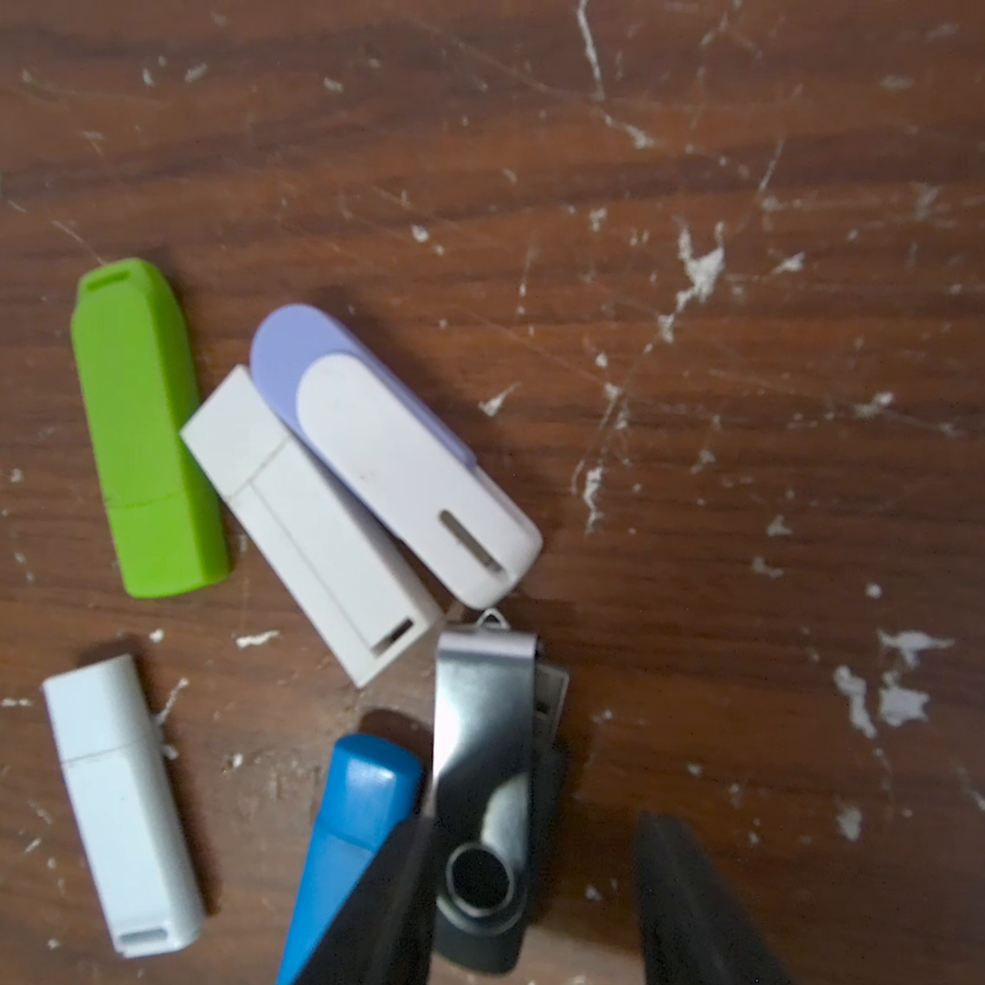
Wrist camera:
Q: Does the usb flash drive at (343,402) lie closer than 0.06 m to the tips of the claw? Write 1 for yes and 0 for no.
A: 0
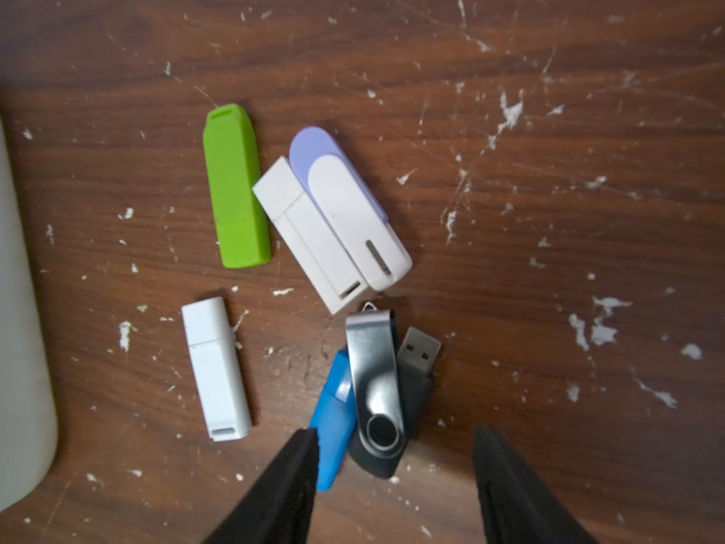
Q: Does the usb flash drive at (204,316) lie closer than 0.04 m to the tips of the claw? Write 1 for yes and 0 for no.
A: 0
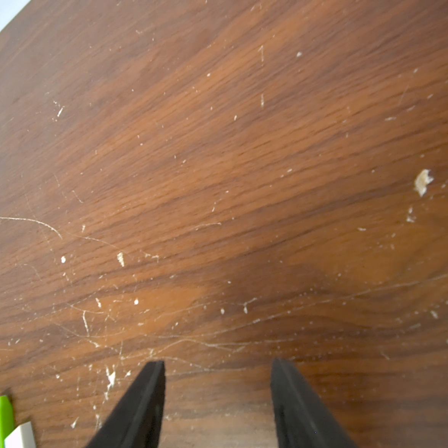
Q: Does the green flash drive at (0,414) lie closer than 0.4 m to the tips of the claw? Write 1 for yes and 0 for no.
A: 1
